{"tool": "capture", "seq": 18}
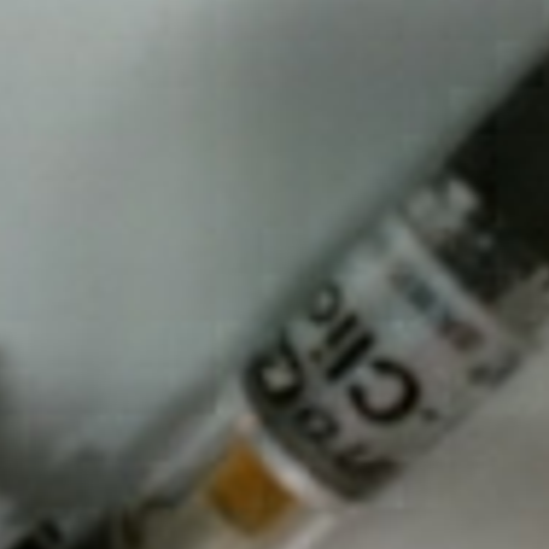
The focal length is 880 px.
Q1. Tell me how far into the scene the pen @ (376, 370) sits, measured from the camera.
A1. The pen @ (376, 370) sits about 1.9 inches away.

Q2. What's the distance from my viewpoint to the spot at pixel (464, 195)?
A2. It's 2.0 inches away.

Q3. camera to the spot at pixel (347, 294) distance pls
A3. The depth is 2.0 inches.

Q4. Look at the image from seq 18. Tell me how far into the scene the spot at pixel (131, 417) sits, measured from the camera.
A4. 2.5 inches or so.

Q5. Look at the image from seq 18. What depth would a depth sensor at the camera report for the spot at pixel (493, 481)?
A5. It's about 2.5 inches away.

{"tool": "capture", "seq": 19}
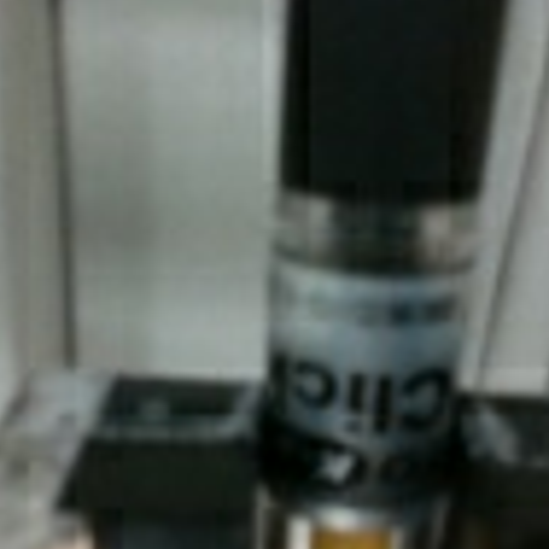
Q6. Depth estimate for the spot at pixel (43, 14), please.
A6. I'd say 4.4 inches.

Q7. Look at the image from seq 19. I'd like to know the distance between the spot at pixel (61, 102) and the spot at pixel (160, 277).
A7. approx 1.0 inches

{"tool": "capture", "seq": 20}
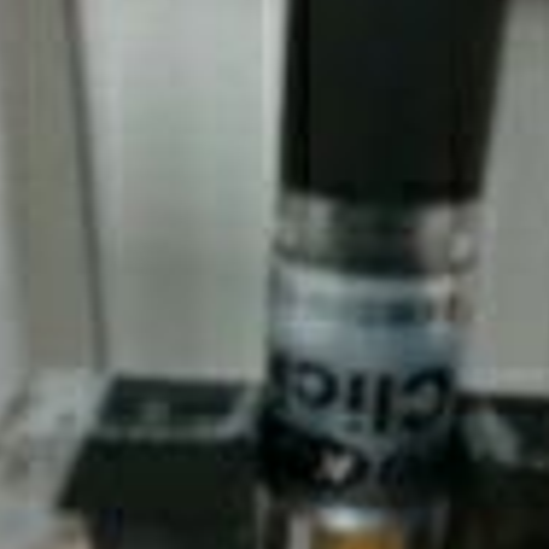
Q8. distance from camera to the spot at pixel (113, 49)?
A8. Roughly 3.6 inches from the viewpoint.

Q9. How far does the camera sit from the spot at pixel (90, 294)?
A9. The depth is 4.0 inches.

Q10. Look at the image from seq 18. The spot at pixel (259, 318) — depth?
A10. The spot at pixel (259, 318) sits about 2.4 inches away.

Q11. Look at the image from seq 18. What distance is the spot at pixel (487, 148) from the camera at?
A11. Close to 2.0 inches.

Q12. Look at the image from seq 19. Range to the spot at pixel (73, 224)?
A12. 4.9 inches or so.

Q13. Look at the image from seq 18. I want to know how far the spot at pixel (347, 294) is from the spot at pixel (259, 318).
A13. approx 0.4 inches

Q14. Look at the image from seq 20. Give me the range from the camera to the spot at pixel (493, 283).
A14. About 3.6 inches from the camera.

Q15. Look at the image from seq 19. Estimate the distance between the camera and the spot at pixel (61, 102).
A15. Approximately 4.7 inches.

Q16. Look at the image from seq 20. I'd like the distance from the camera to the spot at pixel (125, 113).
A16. Looks like 3.7 inches.

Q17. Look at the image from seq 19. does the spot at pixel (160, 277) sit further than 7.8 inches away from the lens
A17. No

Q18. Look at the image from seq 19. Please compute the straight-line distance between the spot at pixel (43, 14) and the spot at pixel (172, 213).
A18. Just about 1.1 inches.

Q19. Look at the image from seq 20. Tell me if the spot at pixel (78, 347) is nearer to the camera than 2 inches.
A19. No

